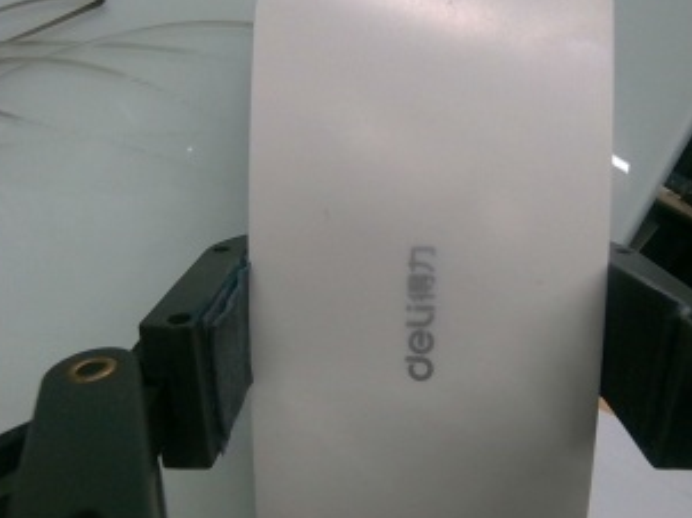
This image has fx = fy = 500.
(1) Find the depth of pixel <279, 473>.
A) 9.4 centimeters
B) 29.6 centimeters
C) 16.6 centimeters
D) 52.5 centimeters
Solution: A) 9.4 centimeters
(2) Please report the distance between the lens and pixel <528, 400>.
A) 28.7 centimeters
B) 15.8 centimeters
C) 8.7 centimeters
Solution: C) 8.7 centimeters
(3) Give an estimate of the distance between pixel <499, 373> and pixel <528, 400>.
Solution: 0.7 centimeters
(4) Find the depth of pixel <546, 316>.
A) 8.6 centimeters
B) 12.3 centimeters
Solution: A) 8.6 centimeters
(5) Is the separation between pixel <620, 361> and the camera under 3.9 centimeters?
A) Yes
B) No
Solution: B) No
